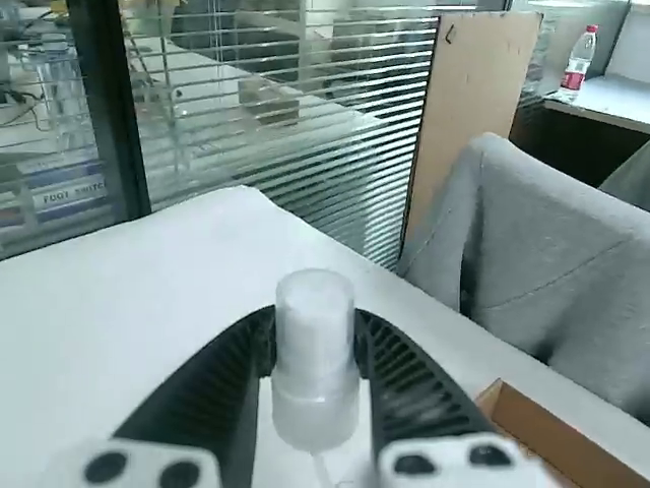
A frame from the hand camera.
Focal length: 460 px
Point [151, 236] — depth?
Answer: The depth is 61.8 centimetres.
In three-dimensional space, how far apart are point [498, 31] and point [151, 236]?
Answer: 82.7 centimetres or so.
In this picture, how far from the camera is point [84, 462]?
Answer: Estimated at 7.0 centimetres.
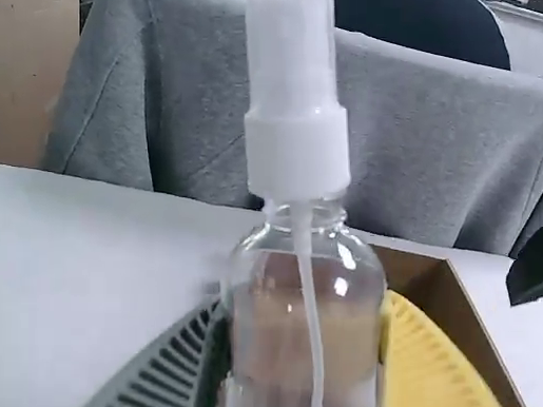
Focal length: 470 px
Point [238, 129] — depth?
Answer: The depth is 41.9 centimetres.
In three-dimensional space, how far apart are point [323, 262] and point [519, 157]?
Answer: 39.3 centimetres or so.
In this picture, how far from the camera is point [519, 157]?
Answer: Estimated at 43.0 centimetres.
